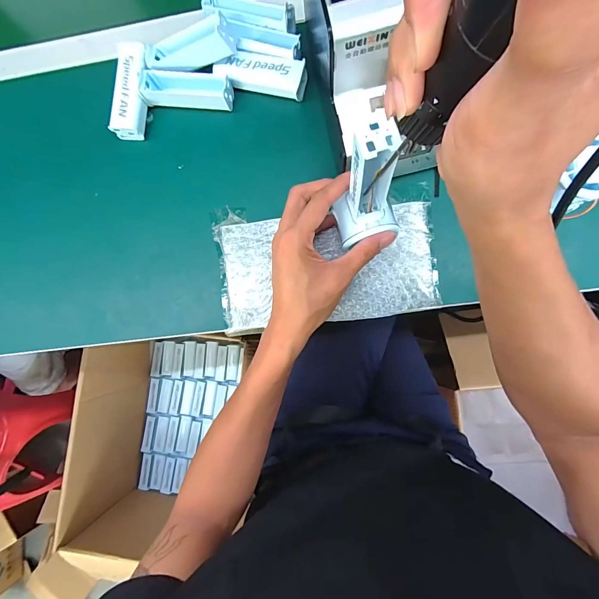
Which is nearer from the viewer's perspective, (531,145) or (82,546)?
(531,145)

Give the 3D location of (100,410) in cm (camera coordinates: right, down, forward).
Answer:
(-47.1, 26.3, 78.4)

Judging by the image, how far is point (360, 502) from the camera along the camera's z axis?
30.8 centimetres

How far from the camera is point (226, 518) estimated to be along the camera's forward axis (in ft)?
1.120

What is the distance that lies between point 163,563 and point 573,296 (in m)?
0.376

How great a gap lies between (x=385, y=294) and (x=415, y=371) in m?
0.219

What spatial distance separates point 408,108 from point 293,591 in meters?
0.295

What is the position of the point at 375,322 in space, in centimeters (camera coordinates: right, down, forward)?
(10.8, 3.3, 47.2)

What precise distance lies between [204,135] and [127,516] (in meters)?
0.958

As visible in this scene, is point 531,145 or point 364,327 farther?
point 364,327

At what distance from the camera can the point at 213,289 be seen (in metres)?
0.375

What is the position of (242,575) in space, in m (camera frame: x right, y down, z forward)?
(-0.042, 0.205, 0.247)

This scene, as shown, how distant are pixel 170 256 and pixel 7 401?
0.787 meters

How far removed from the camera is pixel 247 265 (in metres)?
0.370

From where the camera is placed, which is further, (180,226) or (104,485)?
(104,485)

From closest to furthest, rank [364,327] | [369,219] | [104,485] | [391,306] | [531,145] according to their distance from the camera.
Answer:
[531,145] < [369,219] < [391,306] < [364,327] < [104,485]

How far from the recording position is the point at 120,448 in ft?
2.874

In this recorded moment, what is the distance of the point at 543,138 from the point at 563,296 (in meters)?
0.126

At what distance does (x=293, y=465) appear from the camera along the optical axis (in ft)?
1.373

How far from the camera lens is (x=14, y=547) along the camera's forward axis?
106.2 centimetres

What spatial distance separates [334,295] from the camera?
0.302 meters

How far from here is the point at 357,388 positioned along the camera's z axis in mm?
479

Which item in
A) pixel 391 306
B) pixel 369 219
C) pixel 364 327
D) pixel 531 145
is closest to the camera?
pixel 531 145
